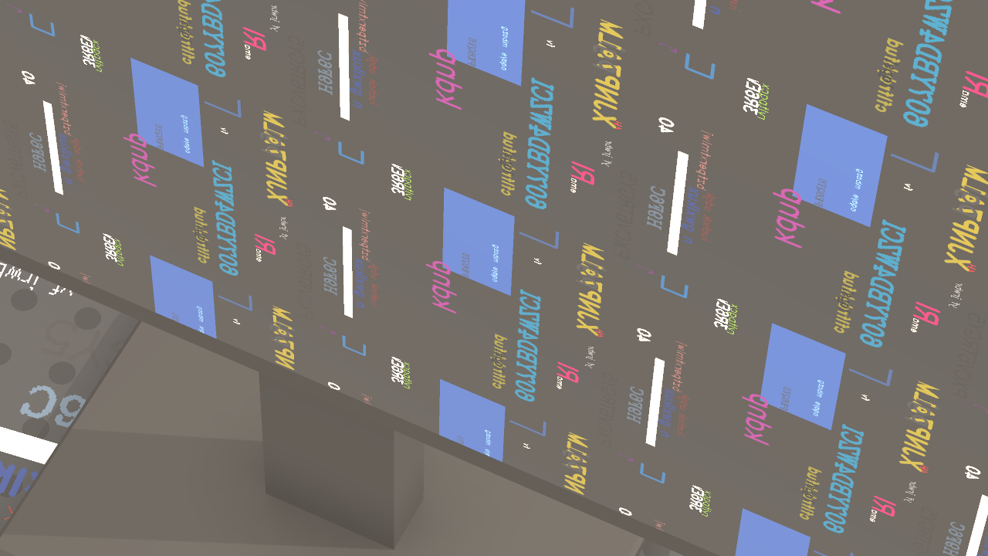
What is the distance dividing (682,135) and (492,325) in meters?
0.15

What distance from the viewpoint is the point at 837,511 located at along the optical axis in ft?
3.91

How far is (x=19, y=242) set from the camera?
4.279 ft

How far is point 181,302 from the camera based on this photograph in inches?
50.56

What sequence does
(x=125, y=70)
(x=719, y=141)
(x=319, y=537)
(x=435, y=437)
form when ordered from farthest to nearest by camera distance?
(x=319, y=537)
(x=435, y=437)
(x=125, y=70)
(x=719, y=141)

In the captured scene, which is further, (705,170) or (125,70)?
(125,70)

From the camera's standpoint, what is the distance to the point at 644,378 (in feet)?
3.88

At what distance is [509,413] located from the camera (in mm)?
1239

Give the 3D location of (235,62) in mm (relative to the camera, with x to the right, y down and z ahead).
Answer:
(-82, -68, 1148)

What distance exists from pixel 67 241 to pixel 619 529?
0.25m

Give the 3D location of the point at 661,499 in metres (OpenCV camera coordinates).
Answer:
(0.057, 0.075, 1.237)

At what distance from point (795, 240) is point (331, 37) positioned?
0.511 feet

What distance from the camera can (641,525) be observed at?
1258mm

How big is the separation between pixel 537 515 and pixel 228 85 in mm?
292

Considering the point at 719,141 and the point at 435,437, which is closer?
the point at 719,141

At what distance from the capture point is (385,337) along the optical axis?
123.8 cm

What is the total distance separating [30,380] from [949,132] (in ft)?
1.73

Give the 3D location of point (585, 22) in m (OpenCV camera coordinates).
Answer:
(0.026, -0.074, 1.047)

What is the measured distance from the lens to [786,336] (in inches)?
44.28

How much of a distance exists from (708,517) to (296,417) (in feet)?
0.59

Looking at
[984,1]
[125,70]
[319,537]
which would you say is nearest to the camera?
[984,1]

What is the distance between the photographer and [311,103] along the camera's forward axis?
3.760 feet

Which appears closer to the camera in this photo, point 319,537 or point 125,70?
point 125,70
